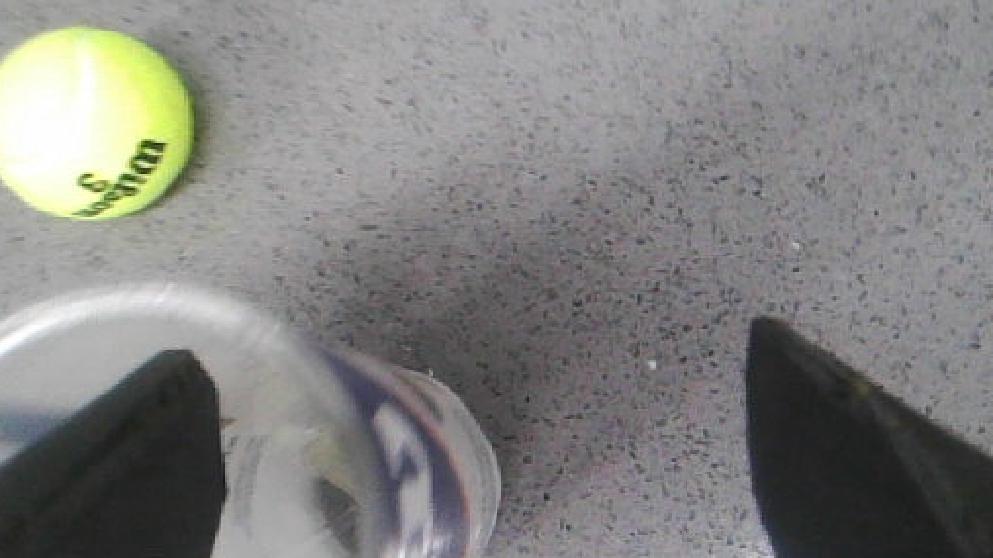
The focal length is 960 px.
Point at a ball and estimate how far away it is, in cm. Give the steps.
Pixel: (87, 122)
Edge pixels: (86, 26), (86, 220)
Size in pixels = 220 − 26 = 194 px
Real size ≈ 6.6 cm
Depth = focal length × real size / size in pixels = 960 × 6.6 / 194 = 32.7 cm
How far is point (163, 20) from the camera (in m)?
0.390
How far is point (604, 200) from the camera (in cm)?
34.9
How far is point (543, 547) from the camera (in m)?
0.320
